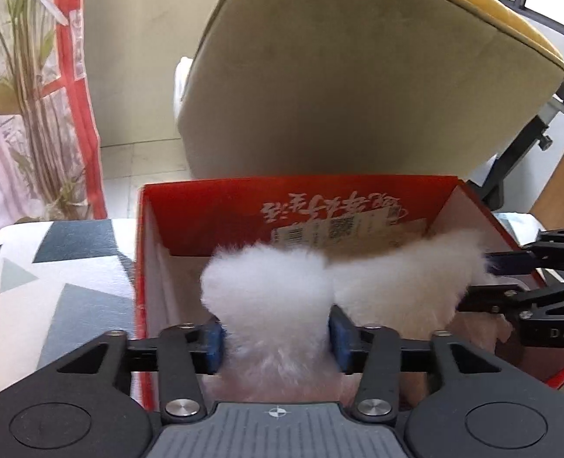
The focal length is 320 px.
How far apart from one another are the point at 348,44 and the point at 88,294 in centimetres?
33.2

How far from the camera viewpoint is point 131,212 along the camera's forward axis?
3.940 ft

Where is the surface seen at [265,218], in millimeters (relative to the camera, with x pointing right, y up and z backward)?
(-14, 8, -270)

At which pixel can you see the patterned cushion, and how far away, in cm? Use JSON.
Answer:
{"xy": [45, 272], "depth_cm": 29.1}

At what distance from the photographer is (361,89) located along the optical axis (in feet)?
0.845

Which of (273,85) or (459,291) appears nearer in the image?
(459,291)

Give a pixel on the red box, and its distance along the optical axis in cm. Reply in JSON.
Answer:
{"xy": [144, 246], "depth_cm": 18.9}

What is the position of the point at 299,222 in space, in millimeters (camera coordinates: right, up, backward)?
(15, 5, -284)

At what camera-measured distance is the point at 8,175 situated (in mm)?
336

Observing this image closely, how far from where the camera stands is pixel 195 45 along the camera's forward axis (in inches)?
49.02

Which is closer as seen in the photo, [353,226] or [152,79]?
[353,226]

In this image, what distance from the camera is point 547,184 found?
21.56 inches

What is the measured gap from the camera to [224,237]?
0.885 ft

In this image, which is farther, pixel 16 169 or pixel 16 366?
pixel 16 169

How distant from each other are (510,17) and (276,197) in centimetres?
27.7

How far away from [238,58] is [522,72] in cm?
27.9

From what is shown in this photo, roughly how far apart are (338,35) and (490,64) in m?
0.151

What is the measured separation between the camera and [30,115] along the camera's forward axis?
366 mm

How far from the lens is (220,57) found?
245 mm
